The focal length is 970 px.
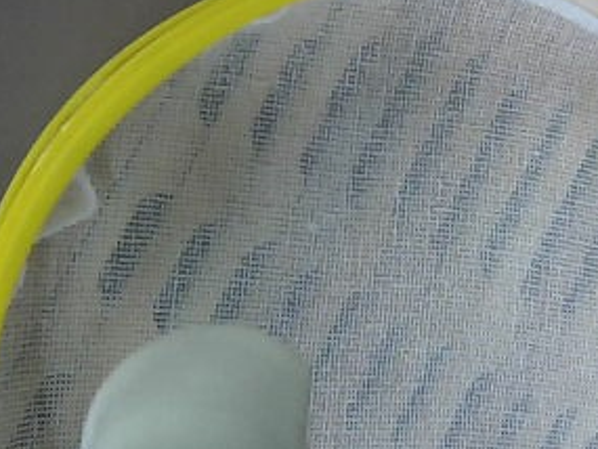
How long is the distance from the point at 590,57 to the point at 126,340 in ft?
0.480

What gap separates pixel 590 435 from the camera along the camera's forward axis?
28.3 centimetres

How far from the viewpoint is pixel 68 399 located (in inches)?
9.90

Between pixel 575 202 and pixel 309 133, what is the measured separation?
0.080 meters

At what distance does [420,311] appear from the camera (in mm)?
269

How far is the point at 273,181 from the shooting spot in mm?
257

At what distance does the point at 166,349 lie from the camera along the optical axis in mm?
173

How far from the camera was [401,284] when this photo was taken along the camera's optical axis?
26.7 cm

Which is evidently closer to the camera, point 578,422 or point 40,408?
point 40,408

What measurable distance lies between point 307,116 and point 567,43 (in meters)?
0.075

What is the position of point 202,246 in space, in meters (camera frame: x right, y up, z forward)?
(-0.025, -0.006, 0.255)

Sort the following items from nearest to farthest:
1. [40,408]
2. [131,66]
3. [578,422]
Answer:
[131,66], [40,408], [578,422]

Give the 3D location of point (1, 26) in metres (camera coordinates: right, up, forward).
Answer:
(-0.078, 0.052, 0.252)

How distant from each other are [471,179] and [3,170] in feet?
0.411

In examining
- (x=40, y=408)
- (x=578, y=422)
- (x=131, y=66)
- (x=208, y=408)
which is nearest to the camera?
(x=208, y=408)

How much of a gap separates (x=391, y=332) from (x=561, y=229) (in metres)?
0.057

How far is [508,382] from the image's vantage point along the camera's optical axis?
276 millimetres

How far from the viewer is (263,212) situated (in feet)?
0.845

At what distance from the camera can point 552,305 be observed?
27.6 cm

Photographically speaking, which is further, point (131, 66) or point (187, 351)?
point (131, 66)

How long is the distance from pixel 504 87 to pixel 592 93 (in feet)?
0.084

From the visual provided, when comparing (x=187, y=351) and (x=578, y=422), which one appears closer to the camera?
(x=187, y=351)

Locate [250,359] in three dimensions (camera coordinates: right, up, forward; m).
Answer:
(-0.008, -0.023, 0.169)
